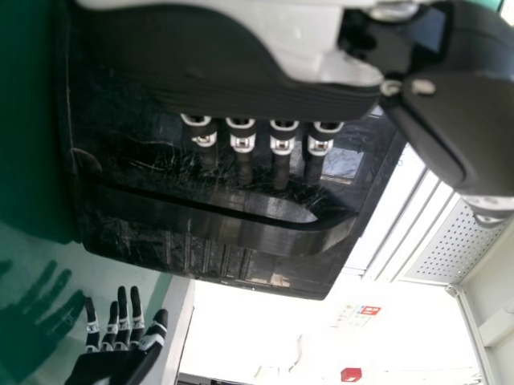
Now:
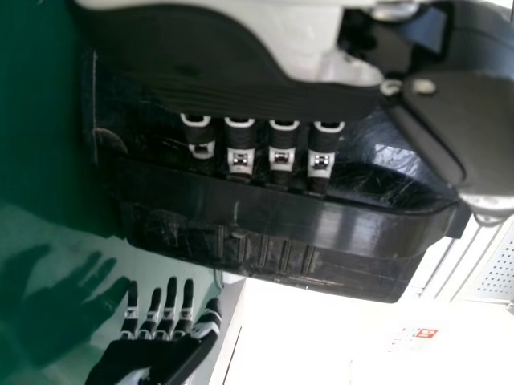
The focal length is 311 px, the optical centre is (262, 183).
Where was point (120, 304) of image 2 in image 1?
[79, 316]
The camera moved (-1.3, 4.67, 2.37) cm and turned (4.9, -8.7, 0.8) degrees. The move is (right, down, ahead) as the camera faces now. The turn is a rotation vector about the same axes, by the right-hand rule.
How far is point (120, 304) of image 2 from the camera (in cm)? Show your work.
Match in image 1: (79, 316)
Lens distortion: too large to triangulate
Estimated depth ≈ 25.5 cm
